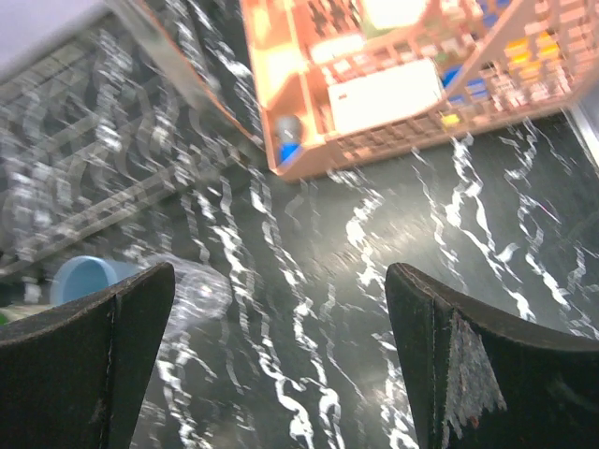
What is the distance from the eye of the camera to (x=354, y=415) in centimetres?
39.0

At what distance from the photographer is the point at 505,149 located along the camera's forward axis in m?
0.387

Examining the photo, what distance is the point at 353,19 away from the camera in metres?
0.423

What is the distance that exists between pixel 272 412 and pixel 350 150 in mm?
305

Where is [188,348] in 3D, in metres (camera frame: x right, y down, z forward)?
(-0.138, 0.149, 0.452)

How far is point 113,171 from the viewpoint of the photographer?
0.523 metres

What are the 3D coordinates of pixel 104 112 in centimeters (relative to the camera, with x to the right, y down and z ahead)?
(-29.2, -17.2, 54.4)

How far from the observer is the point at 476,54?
26.0cm

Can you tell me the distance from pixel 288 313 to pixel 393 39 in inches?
12.07

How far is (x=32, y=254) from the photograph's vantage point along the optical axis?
0.541m

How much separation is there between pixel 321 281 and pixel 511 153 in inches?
9.64

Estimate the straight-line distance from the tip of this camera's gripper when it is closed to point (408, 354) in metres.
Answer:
0.058

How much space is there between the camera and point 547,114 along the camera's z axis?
0.381 metres

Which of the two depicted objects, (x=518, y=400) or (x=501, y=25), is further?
(x=501, y=25)

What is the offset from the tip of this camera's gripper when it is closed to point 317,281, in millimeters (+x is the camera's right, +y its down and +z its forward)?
(28, 44, 272)

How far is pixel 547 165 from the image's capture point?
37.4 centimetres

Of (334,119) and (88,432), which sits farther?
(334,119)

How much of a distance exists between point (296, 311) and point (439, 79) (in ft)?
0.969

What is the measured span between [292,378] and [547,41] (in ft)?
1.270

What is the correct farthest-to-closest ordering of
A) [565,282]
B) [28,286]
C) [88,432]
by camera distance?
[28,286] → [565,282] → [88,432]

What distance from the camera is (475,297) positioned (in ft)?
1.230

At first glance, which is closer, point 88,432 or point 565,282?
point 88,432

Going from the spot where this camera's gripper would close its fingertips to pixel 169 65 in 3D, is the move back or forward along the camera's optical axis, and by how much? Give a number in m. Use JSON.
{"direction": "forward", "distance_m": 0.138}

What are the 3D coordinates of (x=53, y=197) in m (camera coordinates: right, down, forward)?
(-0.369, -0.045, 0.546)

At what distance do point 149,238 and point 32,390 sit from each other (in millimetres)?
451

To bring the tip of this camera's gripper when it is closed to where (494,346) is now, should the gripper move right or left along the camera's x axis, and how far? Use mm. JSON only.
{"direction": "right", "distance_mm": 46}

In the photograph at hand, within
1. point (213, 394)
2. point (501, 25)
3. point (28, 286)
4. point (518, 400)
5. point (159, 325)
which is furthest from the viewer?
point (28, 286)
